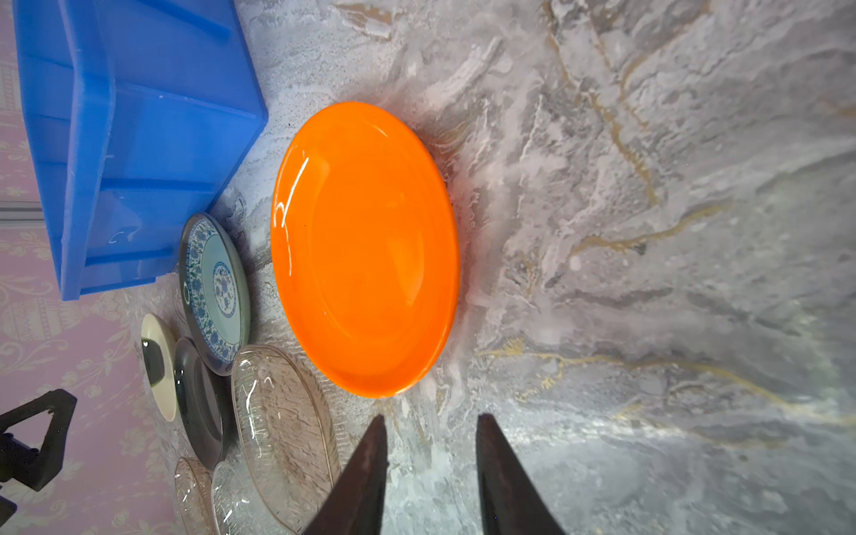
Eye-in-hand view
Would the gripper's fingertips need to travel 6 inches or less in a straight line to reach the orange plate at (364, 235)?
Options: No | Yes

Yes

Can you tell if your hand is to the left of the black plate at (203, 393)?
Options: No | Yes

No

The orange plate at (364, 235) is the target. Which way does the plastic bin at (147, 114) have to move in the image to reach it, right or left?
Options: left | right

right

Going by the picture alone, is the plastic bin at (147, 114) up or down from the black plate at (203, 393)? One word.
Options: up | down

up

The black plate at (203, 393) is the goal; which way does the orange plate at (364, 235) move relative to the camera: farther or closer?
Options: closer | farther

farther

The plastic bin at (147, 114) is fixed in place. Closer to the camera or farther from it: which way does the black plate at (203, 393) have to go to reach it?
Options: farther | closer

closer

